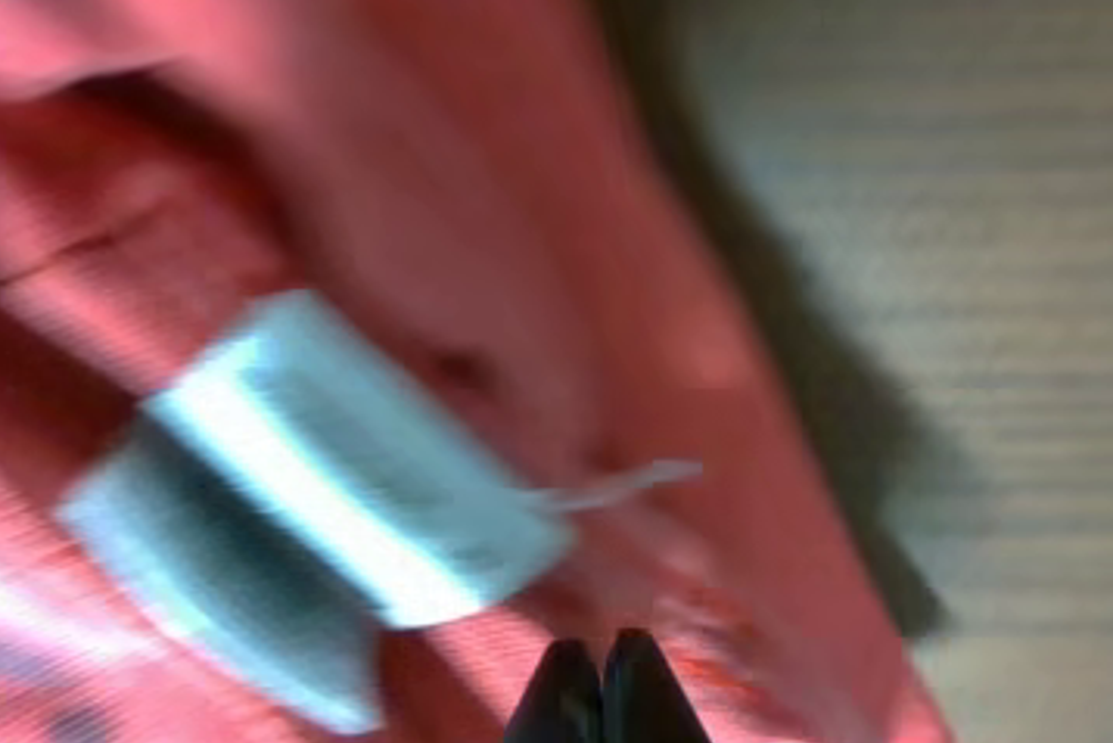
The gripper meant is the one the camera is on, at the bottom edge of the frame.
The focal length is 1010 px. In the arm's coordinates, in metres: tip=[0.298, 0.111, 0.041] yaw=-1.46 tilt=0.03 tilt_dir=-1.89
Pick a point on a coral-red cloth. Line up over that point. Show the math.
Coral-red cloth: at (32, 107)
Spot straight below the gripper: (587, 464)
Offset right in the picture ≈ -0.065 m
Offset up in the picture ≈ 0.047 m
Picture right, in the arm's axes = (cos(yaw), sin(yaw)) = (cos(-1.46), sin(-1.46)) = (0.111, -0.994)
Picture up, in the arm's axes = (-sin(yaw), cos(yaw)) = (0.994, 0.111)
Move = offset right · picture right + offset up · picture up = -0.065 · (0.111, -0.994) + 0.047 · (0.994, 0.111) = (0.040, 0.070) m
Goal = tip + move = (0.298, 0.111) + (0.040, 0.070) = (0.338, 0.181) m
Distance to move = √(0.040² + 0.070²) = 0.081 m
Lined up before moving (within 0.02 m)? 0.081 ≥ 0.02, so no
